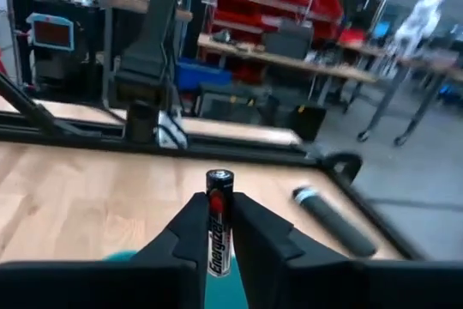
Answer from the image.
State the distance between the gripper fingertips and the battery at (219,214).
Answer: 7 mm
